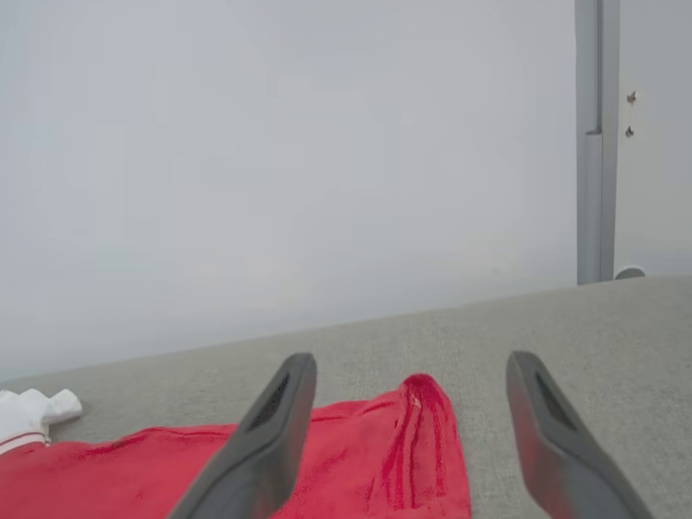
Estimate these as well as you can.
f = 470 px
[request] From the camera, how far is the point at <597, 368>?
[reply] Around 291 mm.
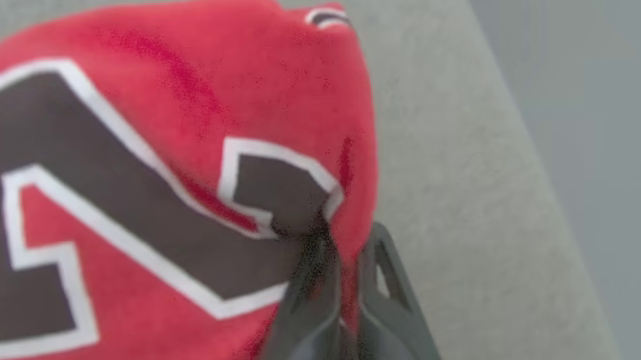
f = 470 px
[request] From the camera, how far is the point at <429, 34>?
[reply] Around 196 mm.
